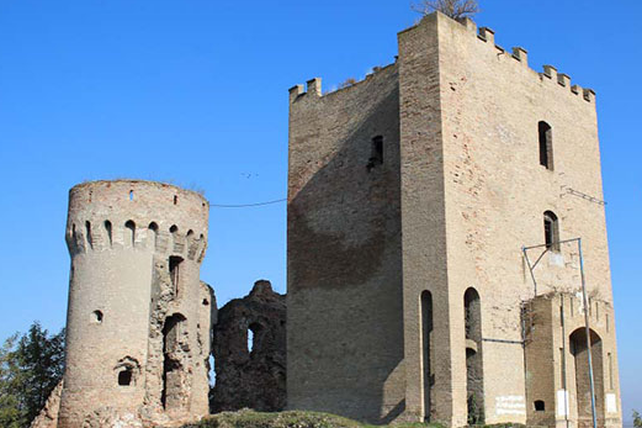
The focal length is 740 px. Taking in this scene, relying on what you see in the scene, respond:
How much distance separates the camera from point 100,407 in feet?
83.5

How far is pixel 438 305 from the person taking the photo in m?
20.5

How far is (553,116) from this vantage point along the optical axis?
2763cm

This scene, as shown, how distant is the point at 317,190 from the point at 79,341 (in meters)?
9.80

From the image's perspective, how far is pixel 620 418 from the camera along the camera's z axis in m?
25.3

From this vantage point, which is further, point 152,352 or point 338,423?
point 152,352

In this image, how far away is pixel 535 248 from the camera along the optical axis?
24823 millimetres

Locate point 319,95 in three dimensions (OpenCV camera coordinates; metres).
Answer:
(-0.03, -4.50, 28.63)

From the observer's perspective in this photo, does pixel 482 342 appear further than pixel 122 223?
No

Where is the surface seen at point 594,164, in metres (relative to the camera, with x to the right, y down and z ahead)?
(10.86, -1.97, 28.97)

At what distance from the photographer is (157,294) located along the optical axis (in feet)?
89.4

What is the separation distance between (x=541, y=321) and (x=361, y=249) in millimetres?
6400

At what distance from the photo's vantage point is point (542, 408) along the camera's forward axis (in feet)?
74.6

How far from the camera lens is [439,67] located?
2266cm

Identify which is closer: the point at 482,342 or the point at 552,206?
the point at 482,342

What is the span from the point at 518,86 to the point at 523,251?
6042 millimetres

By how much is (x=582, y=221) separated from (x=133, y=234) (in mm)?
16558

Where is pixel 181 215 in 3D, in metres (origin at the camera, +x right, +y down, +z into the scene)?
(-5.17, 0.06, 28.30)

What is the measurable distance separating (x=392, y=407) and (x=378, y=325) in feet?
9.37

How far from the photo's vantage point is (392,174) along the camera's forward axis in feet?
81.8

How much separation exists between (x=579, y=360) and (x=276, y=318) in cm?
1304
